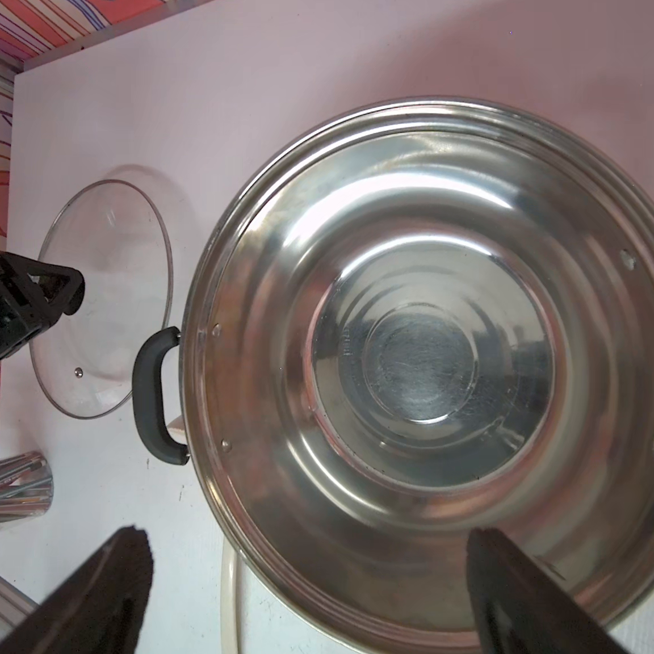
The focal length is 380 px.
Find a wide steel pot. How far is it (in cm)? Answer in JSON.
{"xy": [449, 359], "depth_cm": 29.0}
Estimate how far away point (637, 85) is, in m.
0.245
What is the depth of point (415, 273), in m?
0.298
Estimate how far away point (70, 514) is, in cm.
50.3
